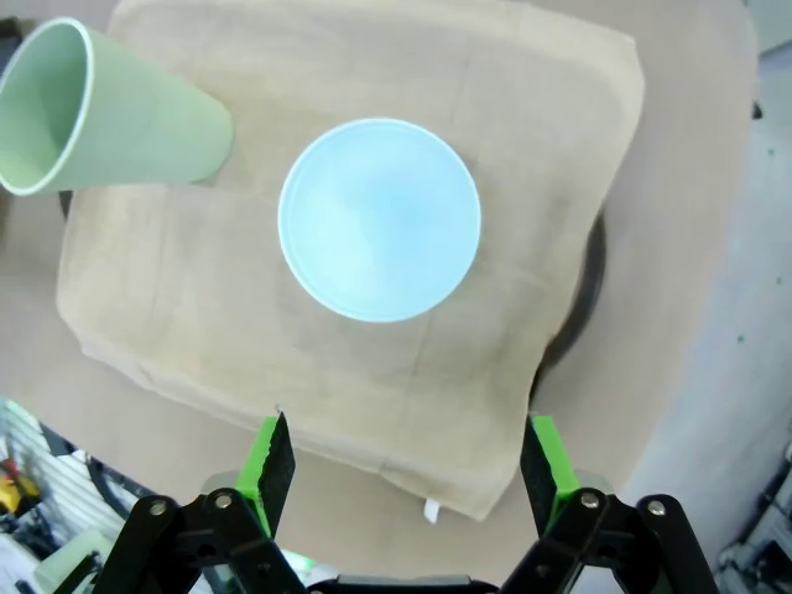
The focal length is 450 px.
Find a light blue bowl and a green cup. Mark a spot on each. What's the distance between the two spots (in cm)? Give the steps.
Light blue bowl: pixel (380, 210), depth ~ 24.4 cm
Green cup: pixel (92, 116), depth ~ 14.4 cm
Difference in the image plane ~ 12.0 cm
Depth difference = 24.4 - 14.4 = 10.0 cm
Distance = sqrt(difference in the image plane**2 + depth difference**2) = sqrt(12.0**2 + 10.0**2) = 15.6 cm
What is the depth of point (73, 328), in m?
0.32
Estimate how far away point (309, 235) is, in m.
0.25
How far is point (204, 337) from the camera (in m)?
0.32
